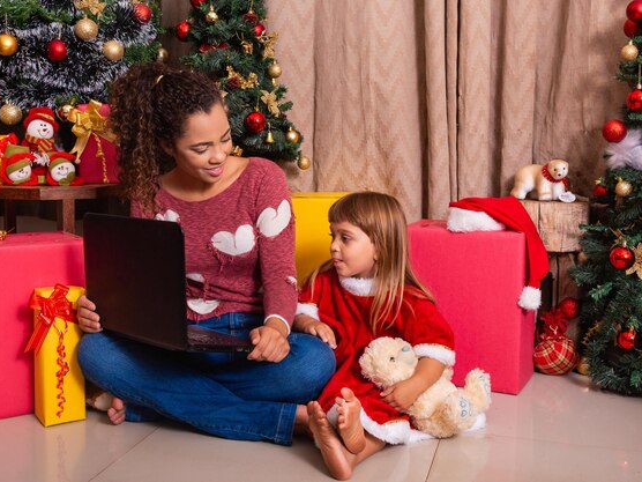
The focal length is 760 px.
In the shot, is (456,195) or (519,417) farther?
(456,195)

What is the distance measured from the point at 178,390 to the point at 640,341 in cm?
111

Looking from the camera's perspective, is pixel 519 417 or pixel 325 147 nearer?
pixel 519 417

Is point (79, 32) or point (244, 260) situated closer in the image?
point (244, 260)

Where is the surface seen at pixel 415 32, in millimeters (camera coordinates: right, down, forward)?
(295, -651, 2381)

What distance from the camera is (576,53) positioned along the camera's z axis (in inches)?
84.3

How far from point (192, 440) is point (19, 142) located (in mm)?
1349

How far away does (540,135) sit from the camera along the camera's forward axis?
225 centimetres

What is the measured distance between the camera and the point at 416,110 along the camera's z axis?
2395 mm

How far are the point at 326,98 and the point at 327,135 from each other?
121 millimetres

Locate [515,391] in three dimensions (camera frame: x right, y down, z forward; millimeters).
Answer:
(478, 368, 1865)

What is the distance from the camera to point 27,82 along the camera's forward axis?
2.25 m

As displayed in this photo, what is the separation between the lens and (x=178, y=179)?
5.59 feet

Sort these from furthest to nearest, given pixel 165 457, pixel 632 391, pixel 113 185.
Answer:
1. pixel 113 185
2. pixel 632 391
3. pixel 165 457

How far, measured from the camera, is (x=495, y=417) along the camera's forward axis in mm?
1702

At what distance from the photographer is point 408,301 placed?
1.66 meters

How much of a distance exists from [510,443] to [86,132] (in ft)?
4.72

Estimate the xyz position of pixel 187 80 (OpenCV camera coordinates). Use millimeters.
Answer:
(-278, -334, 1583)

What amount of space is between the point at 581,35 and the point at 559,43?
8cm

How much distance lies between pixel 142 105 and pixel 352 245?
1.74 feet

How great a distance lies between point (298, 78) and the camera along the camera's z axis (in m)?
2.51

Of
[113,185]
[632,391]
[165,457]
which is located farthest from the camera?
[113,185]

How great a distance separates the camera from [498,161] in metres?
2.31
